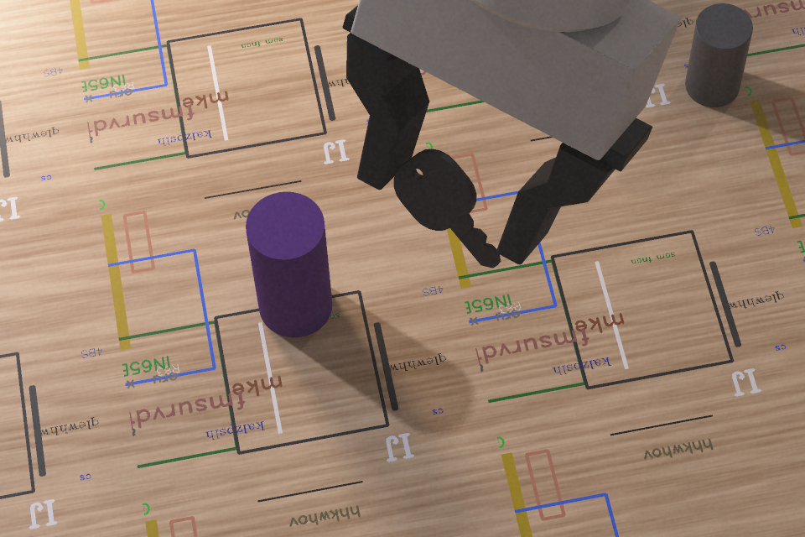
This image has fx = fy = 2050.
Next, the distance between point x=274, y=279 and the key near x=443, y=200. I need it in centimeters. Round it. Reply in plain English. That's roughly 31 centimeters.
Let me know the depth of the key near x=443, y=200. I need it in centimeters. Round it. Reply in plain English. About 67 centimeters from the camera.
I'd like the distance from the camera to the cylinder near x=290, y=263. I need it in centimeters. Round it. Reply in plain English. 96 centimeters or so.
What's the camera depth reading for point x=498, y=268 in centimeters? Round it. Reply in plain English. 104 centimeters, roughly.
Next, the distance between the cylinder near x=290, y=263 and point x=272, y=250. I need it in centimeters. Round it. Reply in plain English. About 1 centimeter, straight-line.
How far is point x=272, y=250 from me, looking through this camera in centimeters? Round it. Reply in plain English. Roughly 95 centimeters.
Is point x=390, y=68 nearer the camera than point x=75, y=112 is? yes
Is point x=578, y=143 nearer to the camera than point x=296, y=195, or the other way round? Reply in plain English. Point x=578, y=143 is nearer.
